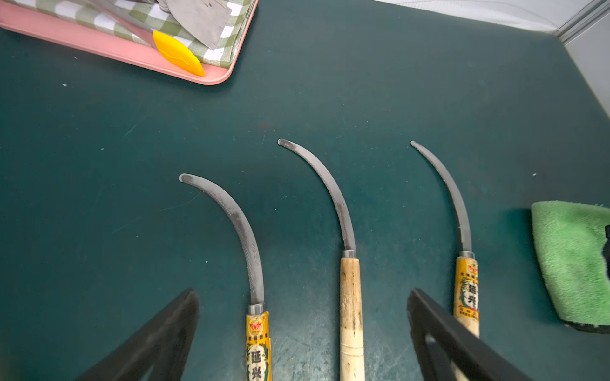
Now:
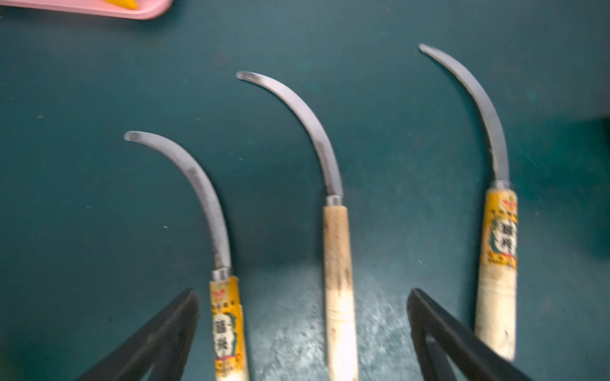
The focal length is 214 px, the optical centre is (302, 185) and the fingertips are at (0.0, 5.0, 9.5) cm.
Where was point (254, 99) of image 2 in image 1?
[289, 162]
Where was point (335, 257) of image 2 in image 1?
[351, 301]
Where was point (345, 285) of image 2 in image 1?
[358, 325]
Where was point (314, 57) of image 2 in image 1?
[336, 137]
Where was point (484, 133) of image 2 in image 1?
[454, 213]
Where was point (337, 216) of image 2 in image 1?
[353, 266]
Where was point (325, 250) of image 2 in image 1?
[342, 294]
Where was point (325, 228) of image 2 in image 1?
[343, 276]
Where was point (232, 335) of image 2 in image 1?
[265, 365]
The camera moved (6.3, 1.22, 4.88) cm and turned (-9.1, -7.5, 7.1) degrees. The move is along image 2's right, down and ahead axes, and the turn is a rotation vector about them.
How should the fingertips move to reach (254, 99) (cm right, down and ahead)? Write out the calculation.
Same point in image 1: (289, 162)
Lens distortion: small
Corrected for the turn = (289, 162) rotated by (9.1, 7.5, -7.1) degrees = (312, 127)
Shift in x = 312 - 254 = 58 px
Pixels from centre = 312 - 302 = 10 px
Depth = (focal length × move right - pixels from centre × move ahead) / shift = (214 × 6.3 - 10 × 4.88) / 58 = (1348.2 - 48.8) / 58 = 1299.4 / 58 = 22.4 cm
Right of the camera ≈ -5.0 cm
Down from the camera ≈ -8.4 cm
From the fingertips = (right, down, depth) - fingertips = (-5.0, -8.4, 22.4) - (0.0, 5.0, 9.5) = (-5.0, -13.4, 12.9) cm
Between the fingers? no
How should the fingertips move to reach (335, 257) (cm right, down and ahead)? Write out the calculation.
Same point in image 1: (351, 301)
Lens distortion: small
Corrected for the turn = (351, 301) rotated by (9.1, 7.5, -7.1) degrees = (389, 256)
Shift in x = 389 - 335 = 54 px
Pixels from centre = 389 - 302 = 87 px
Depth = (focal length × move right - pixels from centre × move ahead) / shift = (214 × 6.3 - 87 × 4.88) / 54 = (1348.2 - 424.56) / 54 = 923.64 / 54 = 17.1 cm
Right of the camera ≈ 2.7 cm
Down from the camera ≈ 5.4 cm
From the fingertips = (right, down, depth) - fingertips = (2.7, 5.4, 17.1) - (0.0, 5.0, 9.5) = (2.7, 0.4, 7.6) cm
Between the fingers? no
